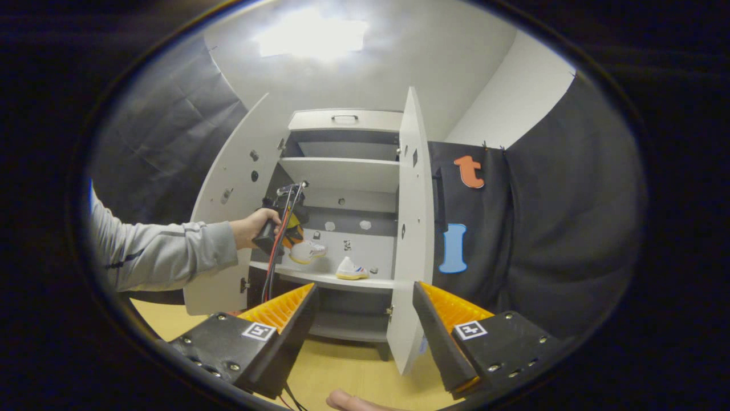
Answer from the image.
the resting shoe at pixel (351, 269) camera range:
502 millimetres
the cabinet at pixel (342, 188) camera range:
893 millimetres
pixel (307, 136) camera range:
716 millimetres
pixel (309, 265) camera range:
762 millimetres
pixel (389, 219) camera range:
830 millimetres
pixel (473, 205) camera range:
999 millimetres
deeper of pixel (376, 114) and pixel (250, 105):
pixel (250, 105)
